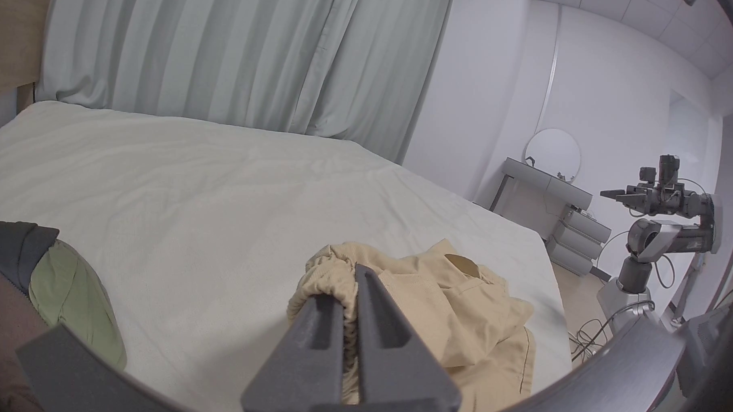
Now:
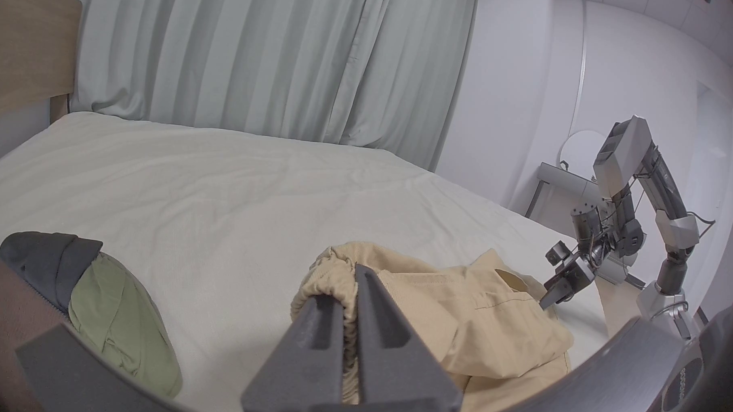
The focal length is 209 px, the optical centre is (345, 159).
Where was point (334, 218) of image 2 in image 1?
[286, 207]
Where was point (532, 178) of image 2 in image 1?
[497, 172]
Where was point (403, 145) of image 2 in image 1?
[370, 137]
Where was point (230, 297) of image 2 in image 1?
[173, 282]
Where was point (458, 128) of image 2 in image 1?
[426, 122]
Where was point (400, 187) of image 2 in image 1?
[361, 177]
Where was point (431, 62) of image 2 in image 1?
[401, 56]
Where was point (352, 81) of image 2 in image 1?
[319, 72]
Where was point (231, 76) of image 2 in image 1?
[195, 63]
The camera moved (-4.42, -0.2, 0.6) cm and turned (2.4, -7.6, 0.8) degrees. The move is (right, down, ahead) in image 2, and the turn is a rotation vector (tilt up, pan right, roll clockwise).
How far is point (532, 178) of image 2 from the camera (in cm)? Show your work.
Same point in image 1: (497, 172)
Lens distortion: too large to triangulate
Depth by eye: about 183.6 cm
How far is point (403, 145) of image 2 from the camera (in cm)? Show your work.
Same point in image 1: (370, 137)
Lens distortion: small
With the camera's turn undone = (370, 137) rotated by (-2.4, 7.6, -0.8) degrees = (398, 145)
Disparity in x = 398 - 403 = -5 px, too small to triangulate
Depth by eye: about 183.7 cm
